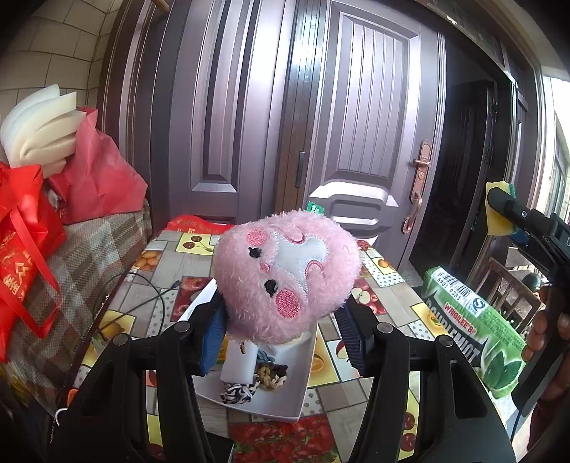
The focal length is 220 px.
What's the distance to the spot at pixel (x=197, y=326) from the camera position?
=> 0.076 m
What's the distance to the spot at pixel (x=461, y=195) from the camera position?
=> 1.461 m
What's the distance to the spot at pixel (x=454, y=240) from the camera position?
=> 1.532 m
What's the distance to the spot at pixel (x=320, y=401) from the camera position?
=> 0.289 m
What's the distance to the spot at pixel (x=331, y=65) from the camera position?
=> 0.752 m
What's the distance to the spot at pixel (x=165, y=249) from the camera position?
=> 0.611 m
